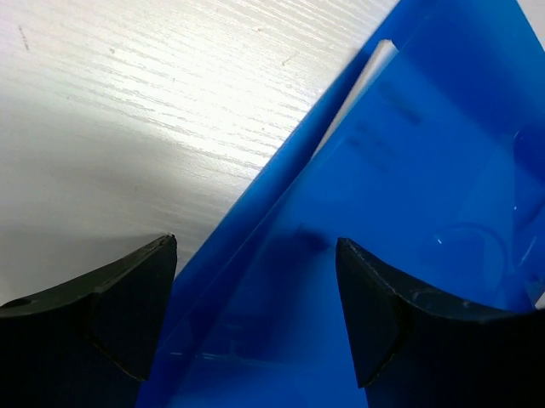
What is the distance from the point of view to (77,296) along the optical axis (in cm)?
8.1

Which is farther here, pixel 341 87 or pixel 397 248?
pixel 397 248

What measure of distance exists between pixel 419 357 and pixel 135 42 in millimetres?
142

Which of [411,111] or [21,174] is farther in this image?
[411,111]

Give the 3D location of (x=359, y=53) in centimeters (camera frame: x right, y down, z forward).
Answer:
(4.6, -7.5, 16.3)

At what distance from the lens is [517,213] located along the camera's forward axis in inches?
8.14

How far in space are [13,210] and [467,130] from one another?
0.222 metres

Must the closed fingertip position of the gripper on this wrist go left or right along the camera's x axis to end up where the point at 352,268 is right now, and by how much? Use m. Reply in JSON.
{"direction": "right", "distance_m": 0.036}

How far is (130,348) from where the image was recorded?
102 mm

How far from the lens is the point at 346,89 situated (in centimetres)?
16.4

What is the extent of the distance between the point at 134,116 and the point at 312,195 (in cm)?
8.7

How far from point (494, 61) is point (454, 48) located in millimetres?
29

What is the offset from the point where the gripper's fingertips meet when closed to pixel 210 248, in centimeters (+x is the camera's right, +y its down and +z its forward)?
(-2.0, 0.2, 0.5)

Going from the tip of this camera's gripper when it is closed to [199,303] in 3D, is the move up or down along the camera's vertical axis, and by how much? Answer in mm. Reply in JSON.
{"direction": "down", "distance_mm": 28}

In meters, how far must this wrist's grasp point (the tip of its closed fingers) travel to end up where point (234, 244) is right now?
0.012

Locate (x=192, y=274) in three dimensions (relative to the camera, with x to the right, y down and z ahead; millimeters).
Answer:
(-34, 31, 154)

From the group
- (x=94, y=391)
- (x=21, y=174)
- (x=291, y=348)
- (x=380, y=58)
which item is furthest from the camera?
(x=291, y=348)

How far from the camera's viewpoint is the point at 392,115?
0.548ft

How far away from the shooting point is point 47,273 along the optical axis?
5.39 inches

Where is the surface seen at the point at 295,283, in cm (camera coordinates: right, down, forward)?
(1.5, 3.8, 16.9)

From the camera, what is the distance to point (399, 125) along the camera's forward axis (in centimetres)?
17.0

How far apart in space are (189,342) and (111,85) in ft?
0.387

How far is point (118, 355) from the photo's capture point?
0.094m

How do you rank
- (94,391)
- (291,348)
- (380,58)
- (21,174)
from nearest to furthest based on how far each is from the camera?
1. (94,391)
2. (21,174)
3. (380,58)
4. (291,348)

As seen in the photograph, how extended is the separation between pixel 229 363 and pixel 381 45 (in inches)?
6.61

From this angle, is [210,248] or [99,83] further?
[210,248]

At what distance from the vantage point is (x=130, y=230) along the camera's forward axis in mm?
144
